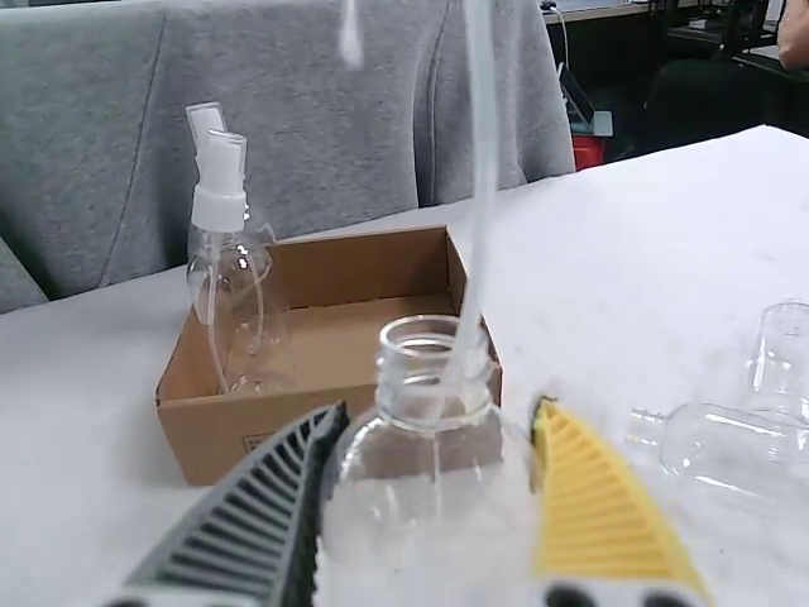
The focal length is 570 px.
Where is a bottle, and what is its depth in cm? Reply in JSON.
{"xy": [431, 500], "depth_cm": 11.0}
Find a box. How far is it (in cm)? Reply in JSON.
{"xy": [349, 285], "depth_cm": 45.2}
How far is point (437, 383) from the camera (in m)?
0.111
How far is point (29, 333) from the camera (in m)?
0.453
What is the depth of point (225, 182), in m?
0.285
